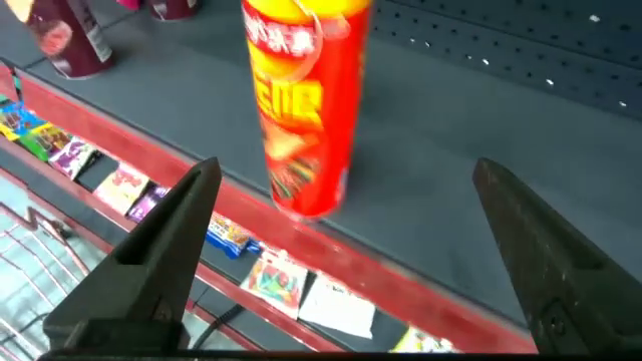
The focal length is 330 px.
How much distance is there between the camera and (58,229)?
1.218 metres

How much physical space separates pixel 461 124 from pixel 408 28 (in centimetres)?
16.3

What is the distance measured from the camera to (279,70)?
0.477 feet

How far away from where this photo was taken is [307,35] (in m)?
0.131

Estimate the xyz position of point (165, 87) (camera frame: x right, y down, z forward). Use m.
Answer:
(-0.181, -0.111, 0.375)

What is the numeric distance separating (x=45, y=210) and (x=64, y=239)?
0.149 m

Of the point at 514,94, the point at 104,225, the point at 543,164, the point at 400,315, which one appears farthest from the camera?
the point at 104,225

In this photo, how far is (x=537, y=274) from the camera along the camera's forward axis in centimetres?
8.6

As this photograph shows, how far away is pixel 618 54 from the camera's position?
34.4cm

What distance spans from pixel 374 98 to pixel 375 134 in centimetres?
6.1

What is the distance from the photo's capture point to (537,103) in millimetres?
385

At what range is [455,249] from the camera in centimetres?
26.3

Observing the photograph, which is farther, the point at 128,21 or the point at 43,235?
the point at 43,235

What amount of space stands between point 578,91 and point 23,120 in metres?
1.204

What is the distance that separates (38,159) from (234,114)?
781 millimetres

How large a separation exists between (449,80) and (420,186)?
0.178 m

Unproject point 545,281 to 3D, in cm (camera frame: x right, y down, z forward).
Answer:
(5.5, 2.4, 8.2)

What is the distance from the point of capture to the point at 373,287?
26.4 cm

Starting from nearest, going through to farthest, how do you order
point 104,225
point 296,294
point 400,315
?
1. point 400,315
2. point 296,294
3. point 104,225

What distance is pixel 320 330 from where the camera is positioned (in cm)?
61.9

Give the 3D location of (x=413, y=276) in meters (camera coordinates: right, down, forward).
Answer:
(0.068, 0.069, 0.248)

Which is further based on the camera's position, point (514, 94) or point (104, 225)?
point (104, 225)

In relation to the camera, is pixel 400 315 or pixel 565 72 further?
pixel 565 72
